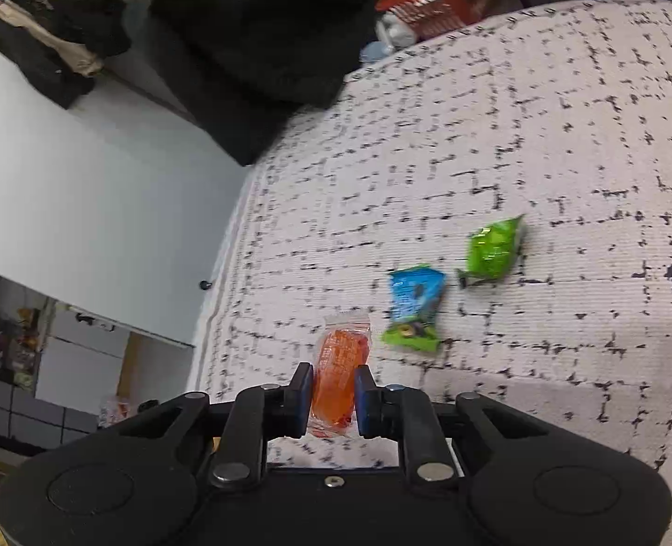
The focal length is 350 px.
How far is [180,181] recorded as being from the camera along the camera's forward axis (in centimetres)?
134.2

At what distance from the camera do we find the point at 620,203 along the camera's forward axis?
15.9cm

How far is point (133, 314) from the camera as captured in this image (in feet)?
3.93

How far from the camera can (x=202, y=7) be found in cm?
35.8

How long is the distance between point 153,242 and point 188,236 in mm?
164

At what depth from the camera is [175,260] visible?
133.3 centimetres

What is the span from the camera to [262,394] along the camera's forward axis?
3.58 inches

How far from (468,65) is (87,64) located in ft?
3.95

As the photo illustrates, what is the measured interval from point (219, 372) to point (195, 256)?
107.5 cm

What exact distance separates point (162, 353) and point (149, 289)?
717 millimetres

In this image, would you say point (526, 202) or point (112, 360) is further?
point (112, 360)

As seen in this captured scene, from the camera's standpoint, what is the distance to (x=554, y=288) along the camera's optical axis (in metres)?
0.18

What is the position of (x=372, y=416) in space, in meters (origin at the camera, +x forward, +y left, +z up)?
(0.094, -0.010, -0.041)

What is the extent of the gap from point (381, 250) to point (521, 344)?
14.7 cm

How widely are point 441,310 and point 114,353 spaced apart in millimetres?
2558

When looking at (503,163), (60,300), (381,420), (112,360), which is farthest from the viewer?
(112,360)

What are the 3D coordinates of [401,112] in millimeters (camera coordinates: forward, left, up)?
(341, -70, 173)

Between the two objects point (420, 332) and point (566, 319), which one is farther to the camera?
point (420, 332)

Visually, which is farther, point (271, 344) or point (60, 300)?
point (60, 300)

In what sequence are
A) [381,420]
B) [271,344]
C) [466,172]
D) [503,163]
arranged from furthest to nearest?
1. [271,344]
2. [466,172]
3. [503,163]
4. [381,420]

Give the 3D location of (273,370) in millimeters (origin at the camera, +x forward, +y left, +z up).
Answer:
(357, 67, -103)

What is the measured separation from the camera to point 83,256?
105.5 centimetres

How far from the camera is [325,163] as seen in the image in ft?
1.32
